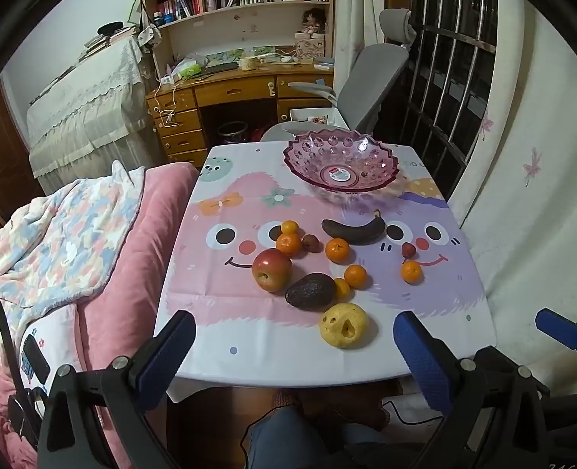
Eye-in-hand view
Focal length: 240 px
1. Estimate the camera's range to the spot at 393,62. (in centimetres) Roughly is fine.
Approximately 59 cm.
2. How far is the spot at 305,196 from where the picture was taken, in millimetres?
Maybe 545 mm.
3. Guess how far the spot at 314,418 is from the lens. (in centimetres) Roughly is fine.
Depth: 74 cm.
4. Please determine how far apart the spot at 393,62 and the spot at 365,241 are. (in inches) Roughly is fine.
About 25 in, straight-line.
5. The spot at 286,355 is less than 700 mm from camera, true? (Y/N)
Y
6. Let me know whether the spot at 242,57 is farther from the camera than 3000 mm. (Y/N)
N
